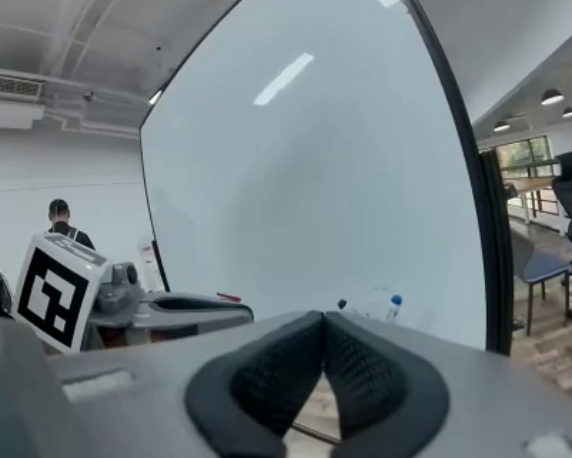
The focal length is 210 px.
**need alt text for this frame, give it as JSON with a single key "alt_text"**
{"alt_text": "Wide-angle view from a gripper facing a large blank whiteboard in an indoor room, with a cube bearing a black and white square marker and a person in the background on the left."}

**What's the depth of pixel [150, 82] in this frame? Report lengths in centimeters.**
271.4 cm

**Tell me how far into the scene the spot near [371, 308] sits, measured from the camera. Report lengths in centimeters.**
36.0 cm

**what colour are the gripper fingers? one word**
Black

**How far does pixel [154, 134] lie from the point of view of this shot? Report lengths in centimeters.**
81.0 cm

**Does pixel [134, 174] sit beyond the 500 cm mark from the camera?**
no

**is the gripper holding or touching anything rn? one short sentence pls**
No, the gripper's fingers are closed together with nothing visible between them.

